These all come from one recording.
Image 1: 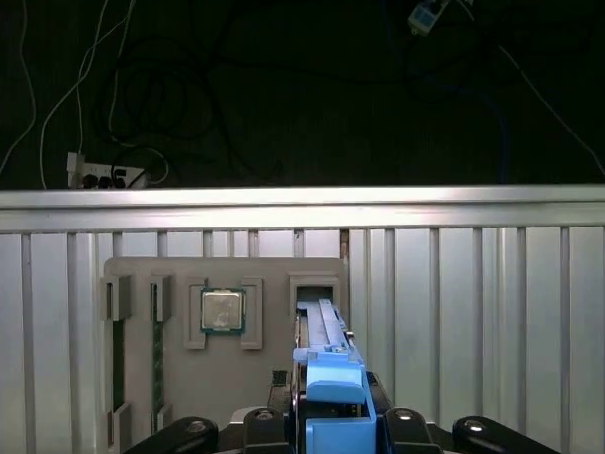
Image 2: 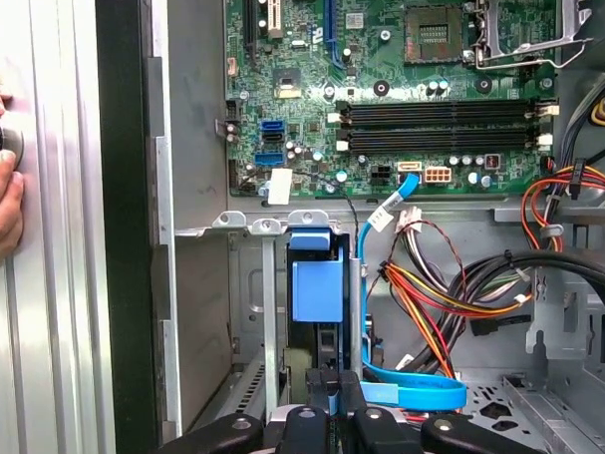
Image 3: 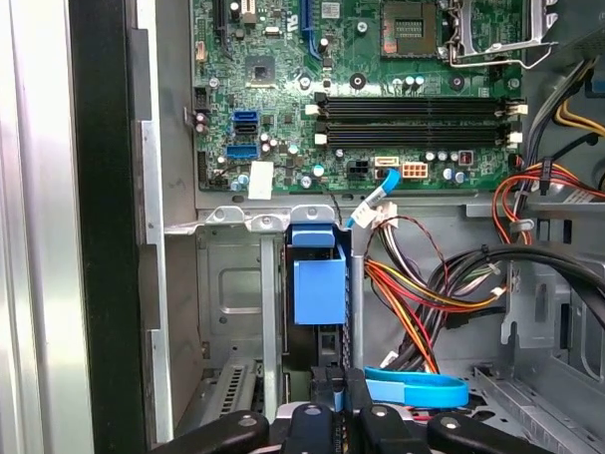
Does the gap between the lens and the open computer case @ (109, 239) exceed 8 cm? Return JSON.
{"estimate": true}
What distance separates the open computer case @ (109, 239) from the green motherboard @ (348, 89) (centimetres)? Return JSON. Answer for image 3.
{"estimate_cm": 21.3}
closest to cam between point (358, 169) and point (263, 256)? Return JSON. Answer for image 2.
{"estimate": "point (263, 256)"}
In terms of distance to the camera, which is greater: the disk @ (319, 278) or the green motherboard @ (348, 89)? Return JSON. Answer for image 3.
{"estimate": "green motherboard"}
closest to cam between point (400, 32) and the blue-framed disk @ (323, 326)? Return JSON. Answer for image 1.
{"estimate": "blue-framed disk @ (323, 326)"}
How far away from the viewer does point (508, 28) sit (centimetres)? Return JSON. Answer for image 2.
{"estimate_cm": 28.5}
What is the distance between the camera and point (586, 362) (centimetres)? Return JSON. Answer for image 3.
{"estimate_cm": 29.3}
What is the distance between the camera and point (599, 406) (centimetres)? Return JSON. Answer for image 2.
{"estimate_cm": 23.6}
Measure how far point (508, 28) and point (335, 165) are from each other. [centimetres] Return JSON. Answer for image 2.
{"estimate_cm": 16.0}
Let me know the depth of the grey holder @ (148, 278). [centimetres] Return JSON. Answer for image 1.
{"estimate_cm": 31.6}
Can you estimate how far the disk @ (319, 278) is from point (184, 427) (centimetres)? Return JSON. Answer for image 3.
{"estimate_cm": 13.6}
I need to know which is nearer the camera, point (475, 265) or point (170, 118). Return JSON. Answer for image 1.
{"estimate": "point (475, 265)"}
